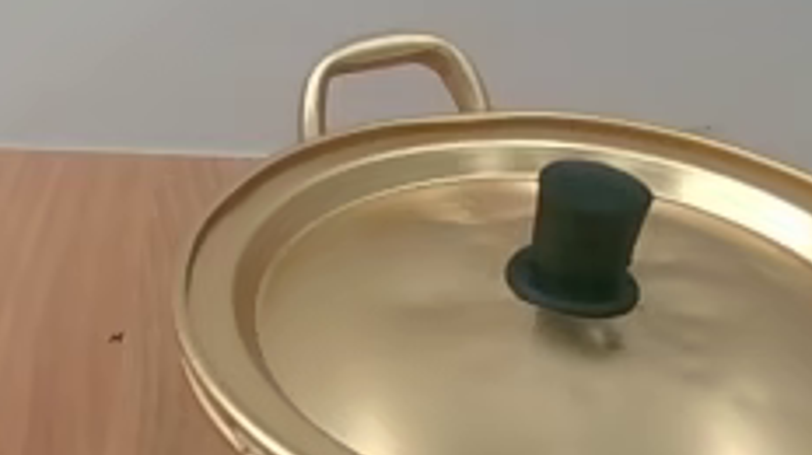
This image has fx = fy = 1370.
I need the length of the lid knob. Roughly is fine.
3 centimeters
Would the lid knob go between two walls 5 centimeters apart? Answer yes or no.
yes
Guess how far the pot is from the lens. Roughly is fine.
25 centimeters
